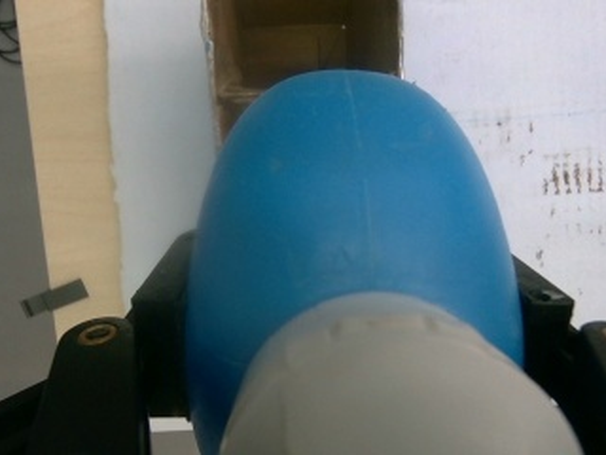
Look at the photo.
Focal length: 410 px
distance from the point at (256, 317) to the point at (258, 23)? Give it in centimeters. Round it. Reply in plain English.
Straight-line distance, the point at (256, 317) to the point at (258, 23): 36 cm.
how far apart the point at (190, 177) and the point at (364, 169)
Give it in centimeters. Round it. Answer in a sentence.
The straight-line distance between the point at (190, 177) and the point at (364, 169) is 34 cm.
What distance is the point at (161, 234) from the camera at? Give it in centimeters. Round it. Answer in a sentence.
Relative to the camera, the point at (161, 234) sits at a depth of 40 cm.
